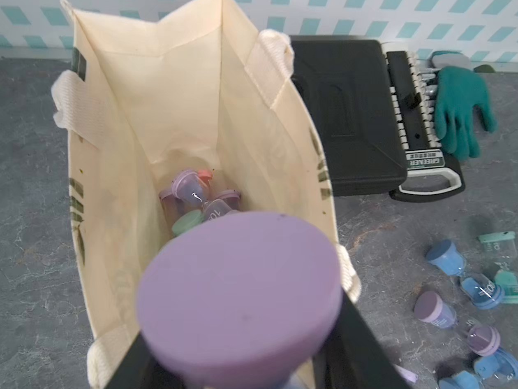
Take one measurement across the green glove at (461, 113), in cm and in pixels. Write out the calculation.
Actual size ≈ 16.4 cm
Opposite edges: (449, 66), (474, 158)
Size in pixels = √((474 − 449)² + (158 − 66)²) = 95 px
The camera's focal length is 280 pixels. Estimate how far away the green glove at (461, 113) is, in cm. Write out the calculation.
Depth = focal length × actual size / size in pixels = 280 × 16.4 / 95 = 48.3 cm
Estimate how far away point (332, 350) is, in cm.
7.1
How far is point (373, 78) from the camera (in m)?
0.458
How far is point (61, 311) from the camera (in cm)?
38.4
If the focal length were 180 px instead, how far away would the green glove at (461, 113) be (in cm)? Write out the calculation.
Depth = focal length × actual size / size in pixels = 180 × 16.4 / 95 = 31.1 cm
